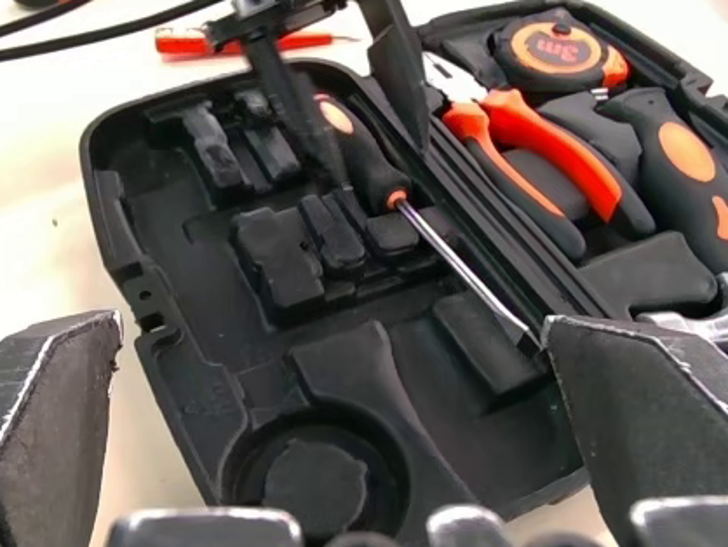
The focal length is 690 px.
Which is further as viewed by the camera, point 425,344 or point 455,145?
point 455,145

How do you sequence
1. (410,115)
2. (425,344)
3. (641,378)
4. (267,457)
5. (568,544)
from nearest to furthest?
1. (568,544)
2. (641,378)
3. (267,457)
4. (425,344)
5. (410,115)

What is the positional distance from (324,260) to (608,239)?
0.117m

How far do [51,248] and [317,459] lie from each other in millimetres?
165

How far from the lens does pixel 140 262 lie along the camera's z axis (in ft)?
0.842

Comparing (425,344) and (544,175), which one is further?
(544,175)

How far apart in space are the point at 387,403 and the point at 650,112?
19.9 centimetres

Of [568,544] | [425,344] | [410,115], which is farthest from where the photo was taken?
[410,115]

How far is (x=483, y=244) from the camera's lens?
282mm

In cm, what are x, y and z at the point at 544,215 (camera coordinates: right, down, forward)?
(7.1, -2.3, 28.4)

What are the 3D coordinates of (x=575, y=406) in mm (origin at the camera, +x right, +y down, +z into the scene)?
(29, 18, 98)

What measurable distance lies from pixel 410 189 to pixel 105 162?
0.139 m

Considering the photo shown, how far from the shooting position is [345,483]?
0.215 metres

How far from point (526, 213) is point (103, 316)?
8.68 inches

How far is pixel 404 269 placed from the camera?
27.8 cm

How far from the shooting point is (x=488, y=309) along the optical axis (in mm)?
267

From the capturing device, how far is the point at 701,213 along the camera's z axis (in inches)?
11.47

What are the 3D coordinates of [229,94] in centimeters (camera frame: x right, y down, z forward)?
(-6.7, -8.8, 34.3)

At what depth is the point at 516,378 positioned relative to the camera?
0.246 metres

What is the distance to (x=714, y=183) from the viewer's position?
301mm

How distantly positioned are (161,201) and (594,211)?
0.620 ft

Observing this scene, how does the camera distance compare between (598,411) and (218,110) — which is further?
(218,110)

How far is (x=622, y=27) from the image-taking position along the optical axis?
0.378 metres
